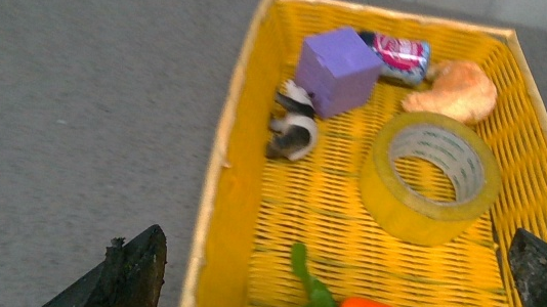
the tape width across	118 mm
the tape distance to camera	316 mm
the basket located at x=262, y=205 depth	351 mm
